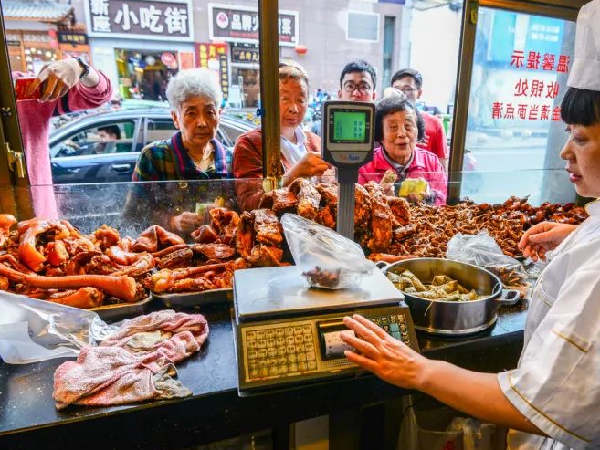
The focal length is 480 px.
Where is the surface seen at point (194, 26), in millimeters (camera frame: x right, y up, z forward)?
(-1548, 2991, 7724)

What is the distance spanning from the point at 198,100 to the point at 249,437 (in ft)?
6.75

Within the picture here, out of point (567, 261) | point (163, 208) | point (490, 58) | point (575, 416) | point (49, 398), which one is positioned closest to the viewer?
point (575, 416)

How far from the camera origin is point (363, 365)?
1.20 meters

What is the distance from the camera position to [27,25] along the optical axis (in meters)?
7.19

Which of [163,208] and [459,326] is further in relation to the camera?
[163,208]

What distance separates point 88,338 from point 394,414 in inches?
48.0

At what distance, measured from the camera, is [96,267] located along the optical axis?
180cm

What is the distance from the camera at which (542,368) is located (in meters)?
0.90

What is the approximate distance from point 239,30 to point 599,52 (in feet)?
21.5

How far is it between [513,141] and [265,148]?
3.43 meters

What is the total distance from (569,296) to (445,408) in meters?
1.45

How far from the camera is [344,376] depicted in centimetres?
132

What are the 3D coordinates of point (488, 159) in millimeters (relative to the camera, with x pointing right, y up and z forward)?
(2536, 886, 6194)

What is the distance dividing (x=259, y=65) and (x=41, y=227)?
1.86 meters

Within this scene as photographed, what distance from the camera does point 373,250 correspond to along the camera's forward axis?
208cm

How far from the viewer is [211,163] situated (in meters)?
3.28

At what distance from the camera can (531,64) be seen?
4.26 m

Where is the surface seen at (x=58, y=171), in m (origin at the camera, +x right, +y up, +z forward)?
(-2.27, 0.50, 5.02)

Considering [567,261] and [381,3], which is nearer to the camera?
[567,261]

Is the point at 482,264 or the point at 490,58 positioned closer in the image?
the point at 482,264

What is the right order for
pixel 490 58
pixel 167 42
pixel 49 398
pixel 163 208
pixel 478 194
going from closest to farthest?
pixel 49 398 → pixel 163 208 → pixel 478 194 → pixel 490 58 → pixel 167 42

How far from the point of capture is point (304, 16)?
28.5ft
